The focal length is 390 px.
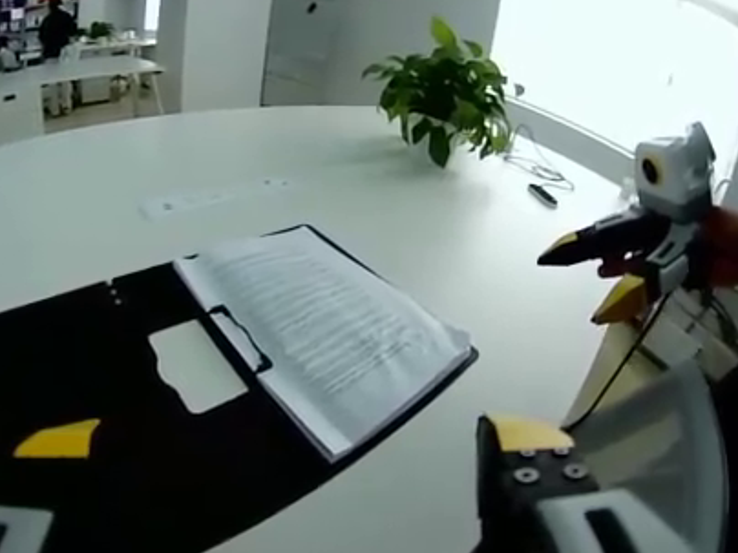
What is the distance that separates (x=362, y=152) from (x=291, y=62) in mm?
2907

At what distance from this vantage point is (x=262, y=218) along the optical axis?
1.867ft

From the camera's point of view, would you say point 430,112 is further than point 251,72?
No

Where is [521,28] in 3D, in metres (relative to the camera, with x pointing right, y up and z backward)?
(1.088, 1.560, -1.998)

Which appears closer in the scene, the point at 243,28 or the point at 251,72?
the point at 243,28

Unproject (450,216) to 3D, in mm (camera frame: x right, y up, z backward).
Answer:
(160, 114, -731)

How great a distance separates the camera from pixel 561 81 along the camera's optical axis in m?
2.000

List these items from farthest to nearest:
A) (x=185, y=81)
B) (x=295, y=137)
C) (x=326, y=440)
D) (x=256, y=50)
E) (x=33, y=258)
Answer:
1. (x=256, y=50)
2. (x=185, y=81)
3. (x=295, y=137)
4. (x=33, y=258)
5. (x=326, y=440)

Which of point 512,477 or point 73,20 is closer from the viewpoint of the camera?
point 512,477

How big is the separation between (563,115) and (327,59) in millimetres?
2050

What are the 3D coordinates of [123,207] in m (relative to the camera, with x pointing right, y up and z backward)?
(-0.379, 0.106, -0.504)

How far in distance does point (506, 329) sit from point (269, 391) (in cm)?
31.4

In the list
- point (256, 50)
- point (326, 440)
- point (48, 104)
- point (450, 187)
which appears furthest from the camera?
point (48, 104)

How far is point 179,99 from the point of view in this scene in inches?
94.05

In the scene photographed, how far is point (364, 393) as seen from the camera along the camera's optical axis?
0.338 m

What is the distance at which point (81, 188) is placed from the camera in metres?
0.520

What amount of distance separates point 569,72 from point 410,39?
3.986 ft

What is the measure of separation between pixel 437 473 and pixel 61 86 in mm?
4850

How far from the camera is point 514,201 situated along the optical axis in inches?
35.82

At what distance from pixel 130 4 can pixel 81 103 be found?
3.375 metres

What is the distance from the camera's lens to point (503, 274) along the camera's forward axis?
593mm

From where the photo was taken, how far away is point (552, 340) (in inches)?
19.06

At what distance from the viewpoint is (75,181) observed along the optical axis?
53.8 centimetres
